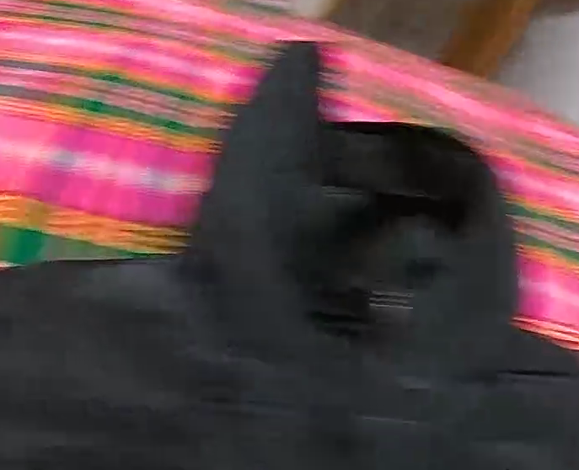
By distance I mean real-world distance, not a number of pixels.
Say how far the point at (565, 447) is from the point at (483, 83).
1071 mm
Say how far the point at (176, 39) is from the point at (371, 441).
626 mm
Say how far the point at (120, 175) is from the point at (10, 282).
175 mm
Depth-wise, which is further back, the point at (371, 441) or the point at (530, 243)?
The point at (530, 243)
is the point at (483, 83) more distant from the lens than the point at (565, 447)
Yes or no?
Yes
